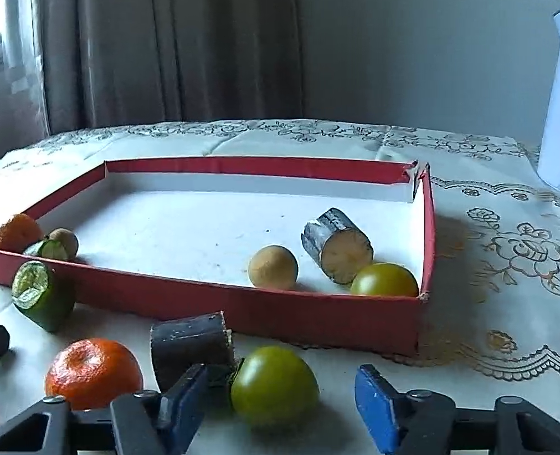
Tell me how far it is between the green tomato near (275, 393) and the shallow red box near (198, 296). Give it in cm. That's roughly 7.2 centimeters.
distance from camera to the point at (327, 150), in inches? 20.0 inches or so.
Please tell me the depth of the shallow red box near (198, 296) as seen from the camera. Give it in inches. About 7.9 inches.
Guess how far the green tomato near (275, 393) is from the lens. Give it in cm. It's 14.5 centimeters away.
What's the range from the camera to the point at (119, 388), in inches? The point at (119, 388) sits about 5.9 inches away.
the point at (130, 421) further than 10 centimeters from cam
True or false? False
